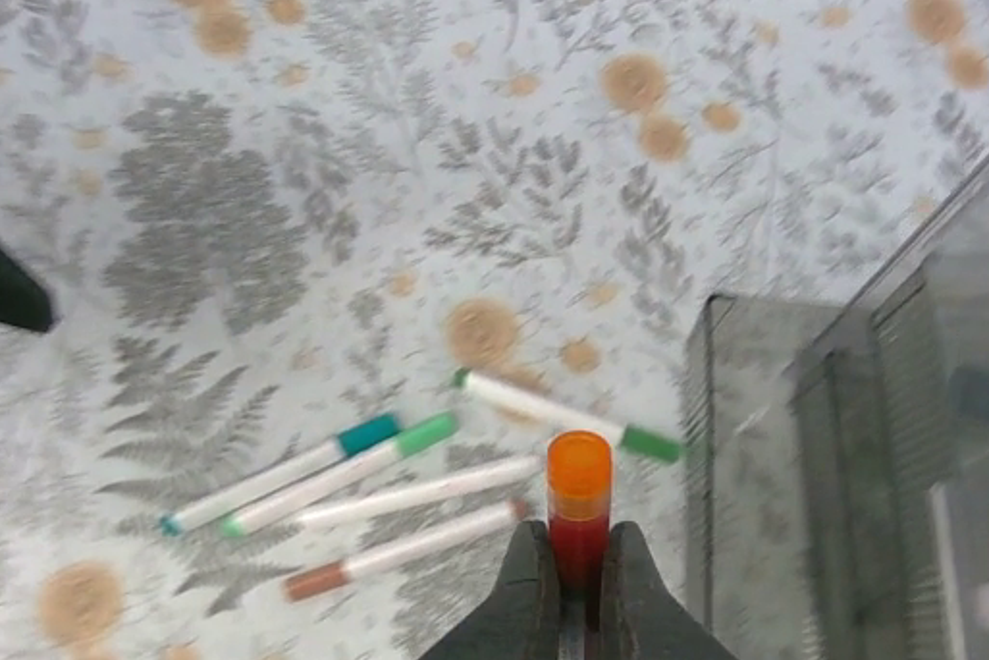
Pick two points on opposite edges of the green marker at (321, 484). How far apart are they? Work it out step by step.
Real span ≈ 12.6 cm
Edge pixels: (222, 532), (455, 421)
Span in pixels = √((455 - 222)² + (532 - 421)²) = 258 px
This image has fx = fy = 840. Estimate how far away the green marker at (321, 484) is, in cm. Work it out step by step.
Depth = focal length × real span / span in pixels = 840 × 12.6 / 258 = 41.0 cm
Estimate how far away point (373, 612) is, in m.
0.412
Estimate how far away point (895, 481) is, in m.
0.325
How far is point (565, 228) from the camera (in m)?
0.469
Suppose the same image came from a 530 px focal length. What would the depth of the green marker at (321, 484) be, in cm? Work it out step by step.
Depth = focal length × real span / span in pixels = 530 × 12.6 / 258 = 25.9 cm
